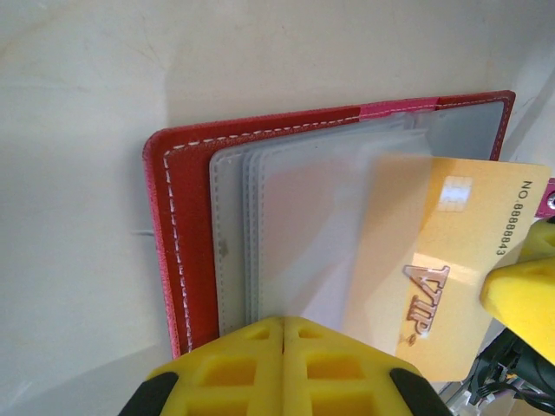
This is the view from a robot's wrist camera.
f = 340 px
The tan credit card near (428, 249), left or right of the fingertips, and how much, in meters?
0.051 m to the right

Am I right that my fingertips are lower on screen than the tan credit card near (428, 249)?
yes

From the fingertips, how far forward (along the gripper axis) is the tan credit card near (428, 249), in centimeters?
3.2 cm

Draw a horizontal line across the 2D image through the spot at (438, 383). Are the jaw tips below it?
no

